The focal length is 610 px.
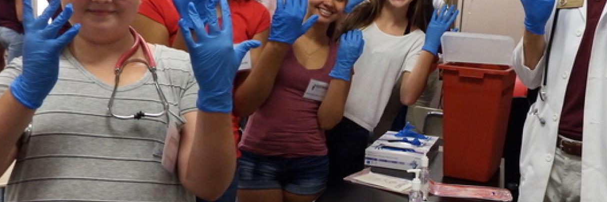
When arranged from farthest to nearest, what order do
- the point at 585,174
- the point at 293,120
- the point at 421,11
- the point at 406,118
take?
the point at 406,118 → the point at 421,11 → the point at 293,120 → the point at 585,174

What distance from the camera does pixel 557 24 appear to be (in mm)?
1621

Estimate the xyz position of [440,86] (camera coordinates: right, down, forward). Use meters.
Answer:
(0.74, -0.08, 3.27)

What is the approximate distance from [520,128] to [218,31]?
2.35 m

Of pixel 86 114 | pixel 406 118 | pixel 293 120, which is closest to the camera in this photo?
pixel 86 114

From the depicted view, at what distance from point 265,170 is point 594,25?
1072 mm

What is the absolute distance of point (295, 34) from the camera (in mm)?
1940

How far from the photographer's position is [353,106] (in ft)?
7.44

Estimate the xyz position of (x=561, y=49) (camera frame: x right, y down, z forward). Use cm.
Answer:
(70, -14, 160)

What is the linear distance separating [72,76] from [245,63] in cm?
75

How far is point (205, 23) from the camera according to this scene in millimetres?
1130

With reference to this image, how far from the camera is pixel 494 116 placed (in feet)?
6.42

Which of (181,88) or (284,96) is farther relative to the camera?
(284,96)

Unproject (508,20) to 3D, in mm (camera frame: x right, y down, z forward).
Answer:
(2009, -792, 5844)

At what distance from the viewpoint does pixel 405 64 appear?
2409 mm

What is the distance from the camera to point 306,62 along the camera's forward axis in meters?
2.09

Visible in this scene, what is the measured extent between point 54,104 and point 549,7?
120 cm

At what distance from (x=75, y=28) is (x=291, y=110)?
3.56ft

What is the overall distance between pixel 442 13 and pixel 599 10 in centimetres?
86

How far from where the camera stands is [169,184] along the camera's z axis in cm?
117

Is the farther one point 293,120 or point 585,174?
point 293,120

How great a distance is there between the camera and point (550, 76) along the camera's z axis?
1.63 meters

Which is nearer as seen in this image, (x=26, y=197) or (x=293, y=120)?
(x=26, y=197)
